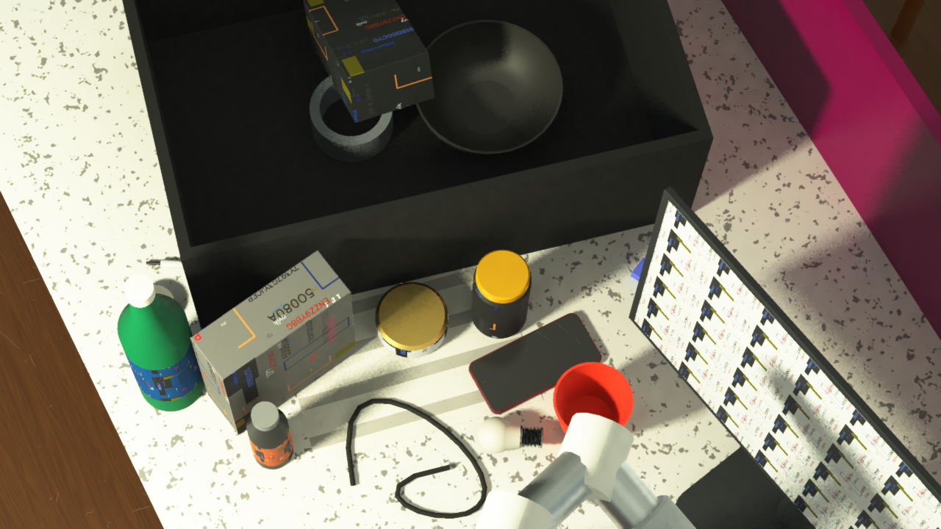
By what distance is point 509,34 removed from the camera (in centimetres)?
247.9

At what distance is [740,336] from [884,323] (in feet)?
1.471

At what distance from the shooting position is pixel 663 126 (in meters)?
2.415

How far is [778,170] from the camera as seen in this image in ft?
8.117

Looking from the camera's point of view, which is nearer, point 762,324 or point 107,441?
point 762,324

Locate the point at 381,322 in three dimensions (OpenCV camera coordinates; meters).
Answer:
(-0.104, 0.067, 2.351)

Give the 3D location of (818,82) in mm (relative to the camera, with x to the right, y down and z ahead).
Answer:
(411, -215, 2391)

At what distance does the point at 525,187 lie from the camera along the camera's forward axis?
7.337ft

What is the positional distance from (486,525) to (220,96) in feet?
2.877

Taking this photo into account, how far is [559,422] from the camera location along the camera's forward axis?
231.0 cm

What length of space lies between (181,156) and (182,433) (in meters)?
0.350

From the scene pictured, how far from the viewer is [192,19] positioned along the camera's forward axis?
2.492 m

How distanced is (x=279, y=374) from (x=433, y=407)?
200 mm

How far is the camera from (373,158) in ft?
8.084

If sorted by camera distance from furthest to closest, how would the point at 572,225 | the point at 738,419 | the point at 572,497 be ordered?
the point at 572,225 → the point at 738,419 → the point at 572,497

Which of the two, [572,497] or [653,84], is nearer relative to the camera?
[572,497]

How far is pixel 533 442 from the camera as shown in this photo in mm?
2311
